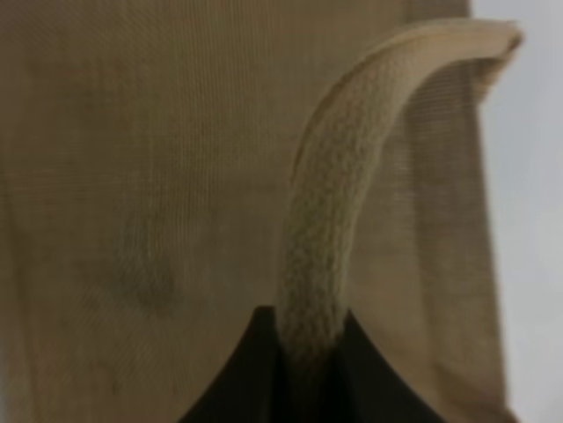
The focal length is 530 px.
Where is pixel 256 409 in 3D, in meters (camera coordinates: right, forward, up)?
(-0.005, 0.081, -0.029)

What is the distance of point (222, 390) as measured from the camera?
0.087m

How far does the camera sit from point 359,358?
0.096 meters

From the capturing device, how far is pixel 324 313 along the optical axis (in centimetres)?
10.0

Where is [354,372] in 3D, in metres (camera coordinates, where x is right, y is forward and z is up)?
(0.012, 0.091, -0.027)

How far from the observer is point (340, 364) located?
95mm

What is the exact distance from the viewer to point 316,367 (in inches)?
3.98

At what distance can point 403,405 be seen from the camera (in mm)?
83

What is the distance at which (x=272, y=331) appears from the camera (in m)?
0.106

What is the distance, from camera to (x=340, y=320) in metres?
0.108

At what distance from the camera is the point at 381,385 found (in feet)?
0.289
